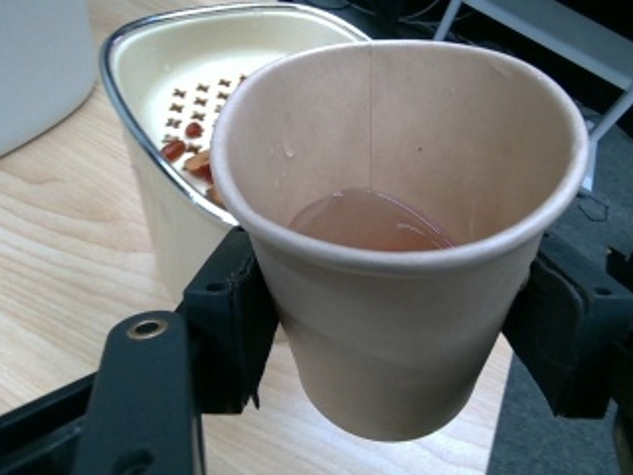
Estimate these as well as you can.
i need the depth for the strainer bowl at pixel x=173, y=127
[a] 9 cm
[b] 6 cm
[c] 13 cm
[d] 21 cm
Answer: d
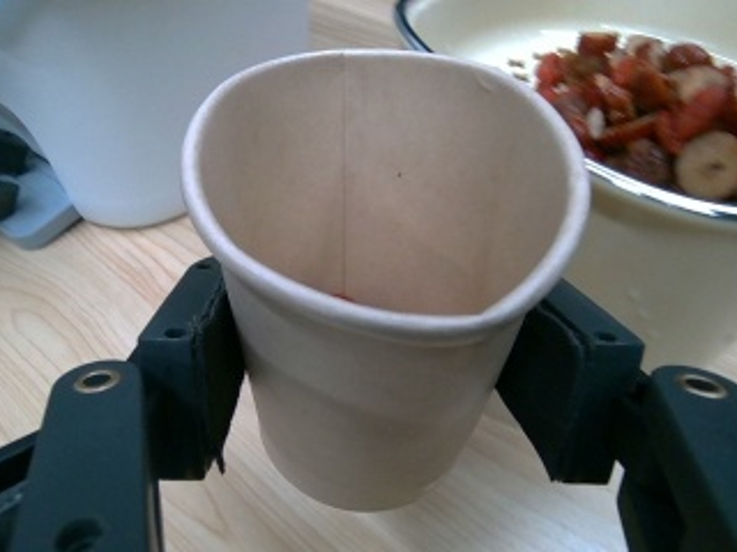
i need the depth for the cream bowl at pixel x=646, y=277
[a] 19 cm
[b] 13 cm
Answer: b
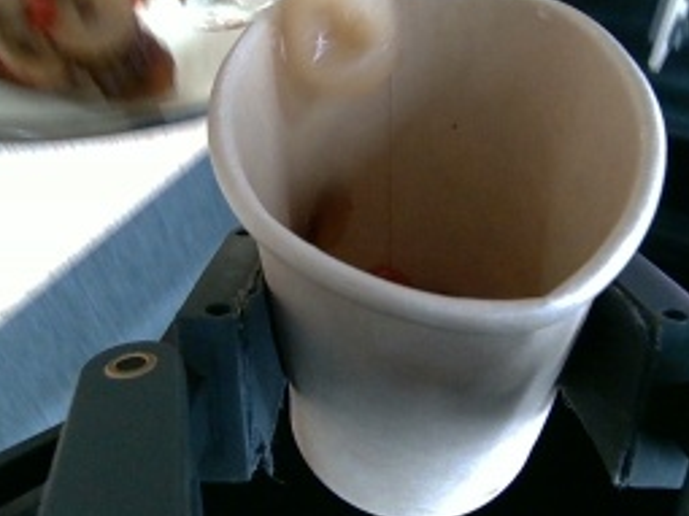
i need the depth for the spot at x=122, y=25
[a] 6 cm
[b] 12 cm
[c] 3 cm
[d] 2 cm
Answer: b
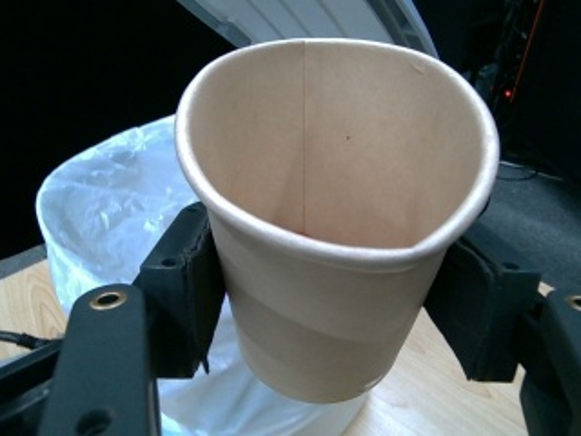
i need the depth for the cup at pixel x=333, y=182
[a] 6 cm
[b] 12 cm
Answer: b
